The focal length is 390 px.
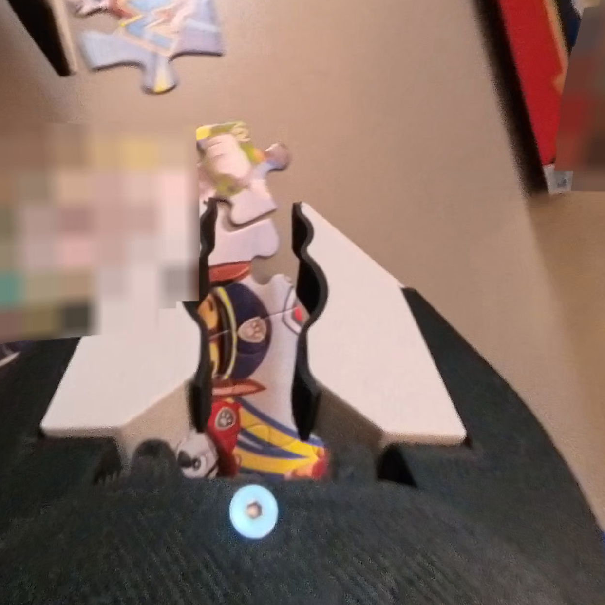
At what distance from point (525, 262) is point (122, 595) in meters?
0.249

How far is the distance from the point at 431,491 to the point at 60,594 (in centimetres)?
4.8

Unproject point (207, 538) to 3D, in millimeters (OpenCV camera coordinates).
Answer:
(-12, 28, 52)

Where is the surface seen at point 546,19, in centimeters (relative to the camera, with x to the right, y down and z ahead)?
(12.2, -14.6, 19.4)

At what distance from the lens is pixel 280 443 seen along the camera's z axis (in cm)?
19.2

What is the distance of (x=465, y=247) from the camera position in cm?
22.4

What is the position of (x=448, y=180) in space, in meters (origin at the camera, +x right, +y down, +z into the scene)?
(0.077, -0.069, 0.216)

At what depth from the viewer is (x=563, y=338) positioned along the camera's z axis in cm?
25.6

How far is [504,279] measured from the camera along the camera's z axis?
0.236m

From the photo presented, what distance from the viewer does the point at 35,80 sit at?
0.134 metres

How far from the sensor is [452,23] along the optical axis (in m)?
0.208

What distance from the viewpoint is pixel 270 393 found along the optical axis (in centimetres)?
18.8

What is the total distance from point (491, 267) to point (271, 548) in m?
0.216

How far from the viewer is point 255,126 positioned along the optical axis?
0.172 meters

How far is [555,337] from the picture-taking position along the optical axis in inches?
9.97
